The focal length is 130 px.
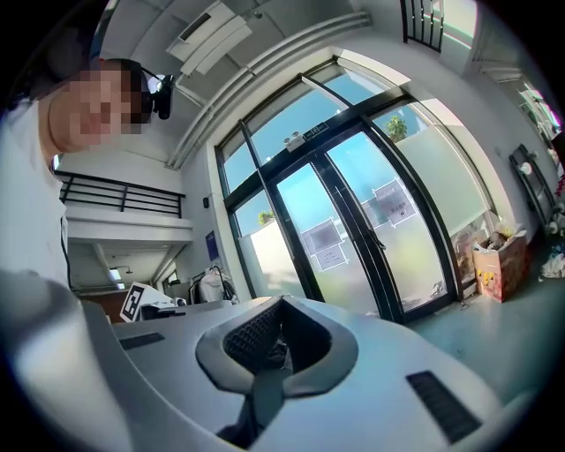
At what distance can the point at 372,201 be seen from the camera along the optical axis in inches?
56.95

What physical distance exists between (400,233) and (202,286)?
2.78 metres

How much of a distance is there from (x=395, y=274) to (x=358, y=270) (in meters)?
0.46

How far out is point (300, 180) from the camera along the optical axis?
192.2 centimetres

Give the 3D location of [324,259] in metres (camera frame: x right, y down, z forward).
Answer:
(0.533, 0.408, 1.658)

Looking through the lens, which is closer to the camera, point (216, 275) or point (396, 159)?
point (396, 159)

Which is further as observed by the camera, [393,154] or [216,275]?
[216,275]

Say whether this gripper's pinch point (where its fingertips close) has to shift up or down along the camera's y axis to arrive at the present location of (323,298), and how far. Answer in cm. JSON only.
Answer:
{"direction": "down", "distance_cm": 89.0}

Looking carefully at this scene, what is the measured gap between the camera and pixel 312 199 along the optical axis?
5.938 ft

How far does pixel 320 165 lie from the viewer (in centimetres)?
178.2

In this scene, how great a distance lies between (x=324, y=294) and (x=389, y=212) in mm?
1322

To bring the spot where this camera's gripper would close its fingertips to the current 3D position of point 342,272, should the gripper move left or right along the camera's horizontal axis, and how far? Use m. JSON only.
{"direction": "right", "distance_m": 0.747}

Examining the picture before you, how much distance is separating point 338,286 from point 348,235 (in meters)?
0.66

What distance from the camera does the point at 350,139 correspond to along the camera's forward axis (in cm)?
162.0

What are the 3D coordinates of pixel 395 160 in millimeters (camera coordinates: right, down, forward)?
(1440, -872, 1303)

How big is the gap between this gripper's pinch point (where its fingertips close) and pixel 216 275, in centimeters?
226.5

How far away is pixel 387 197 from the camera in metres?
1.36

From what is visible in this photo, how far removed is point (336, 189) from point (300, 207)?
1.830 feet

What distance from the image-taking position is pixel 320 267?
1669 mm

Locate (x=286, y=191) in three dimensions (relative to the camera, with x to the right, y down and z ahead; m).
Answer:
(0.049, -0.573, 2.029)

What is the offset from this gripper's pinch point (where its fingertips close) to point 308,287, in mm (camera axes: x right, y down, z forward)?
(347, 753, 1580)

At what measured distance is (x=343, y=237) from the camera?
1560mm

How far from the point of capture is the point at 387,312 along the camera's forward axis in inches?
45.90

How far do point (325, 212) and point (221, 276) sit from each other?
1858mm

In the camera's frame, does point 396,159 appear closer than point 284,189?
Yes
